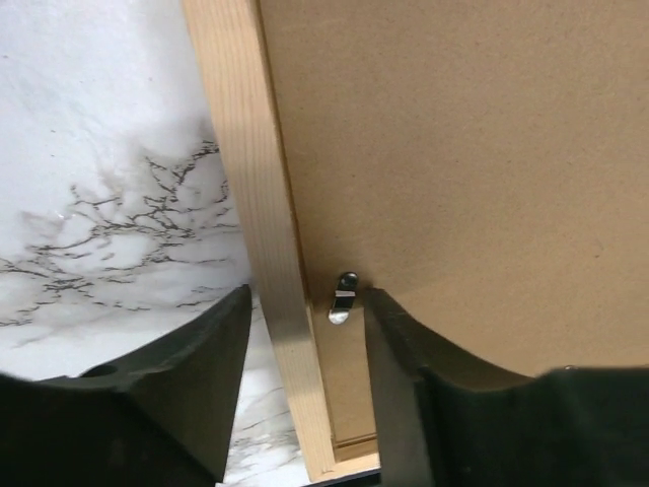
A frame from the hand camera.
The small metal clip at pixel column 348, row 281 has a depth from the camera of 15 cm.
